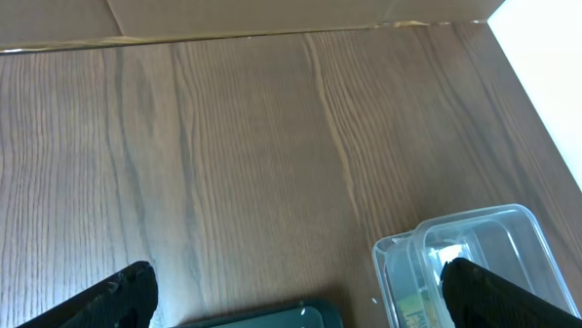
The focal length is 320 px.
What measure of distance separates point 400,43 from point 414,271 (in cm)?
37.4

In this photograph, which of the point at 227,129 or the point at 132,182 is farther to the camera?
the point at 227,129

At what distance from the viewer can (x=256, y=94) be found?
432 mm

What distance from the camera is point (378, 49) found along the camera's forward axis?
1.626 feet

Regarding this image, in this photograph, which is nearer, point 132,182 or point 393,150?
point 132,182

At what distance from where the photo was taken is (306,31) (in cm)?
48.6

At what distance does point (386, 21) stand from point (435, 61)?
0.102 meters

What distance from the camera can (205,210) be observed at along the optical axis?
1.195 feet

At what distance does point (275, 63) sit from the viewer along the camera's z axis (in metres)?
0.455

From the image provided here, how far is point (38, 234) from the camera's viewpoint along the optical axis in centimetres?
33.0

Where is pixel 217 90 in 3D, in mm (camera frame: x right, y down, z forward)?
(-97, -98, 425)

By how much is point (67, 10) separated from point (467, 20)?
60.2 cm

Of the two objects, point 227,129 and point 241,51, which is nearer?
point 227,129

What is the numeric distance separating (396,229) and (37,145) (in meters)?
0.433

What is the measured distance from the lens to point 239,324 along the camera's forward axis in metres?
0.321

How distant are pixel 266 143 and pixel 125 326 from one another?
33.2cm

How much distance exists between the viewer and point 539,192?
0.443m

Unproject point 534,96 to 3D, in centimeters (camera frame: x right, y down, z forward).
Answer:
(39.7, -11.0, 50.2)

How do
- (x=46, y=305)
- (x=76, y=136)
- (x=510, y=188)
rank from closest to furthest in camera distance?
(x=46, y=305) → (x=76, y=136) → (x=510, y=188)

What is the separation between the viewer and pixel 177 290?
1.081ft

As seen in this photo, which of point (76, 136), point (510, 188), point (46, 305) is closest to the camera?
point (46, 305)

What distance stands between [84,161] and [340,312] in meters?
0.336

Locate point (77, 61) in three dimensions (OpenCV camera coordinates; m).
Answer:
(-0.276, -0.132, 0.411)
